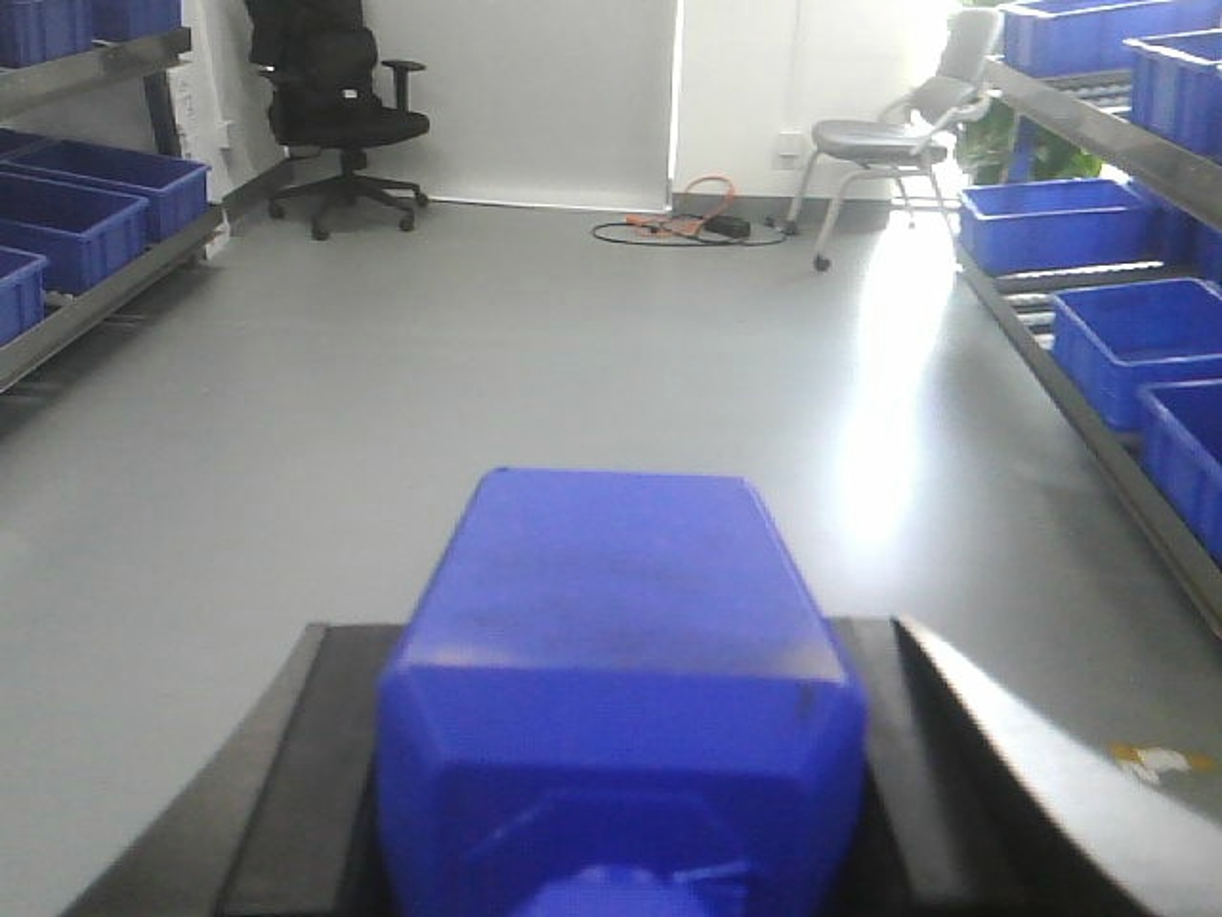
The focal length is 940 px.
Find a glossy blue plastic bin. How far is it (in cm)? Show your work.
Location: (621, 705)
Edges: (380, 693), (862, 693)
Size in pixels = 862 - 380 = 482 px
Actual size ≈ 3.9 cm
Depth = focal length × actual size / size in pixels = 940 × 3.9 / 482 = 7.6 cm
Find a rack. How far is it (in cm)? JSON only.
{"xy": [142, 58], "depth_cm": 265.9}
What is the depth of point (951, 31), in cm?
313.1
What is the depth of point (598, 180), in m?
3.748
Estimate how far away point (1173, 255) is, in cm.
242.4
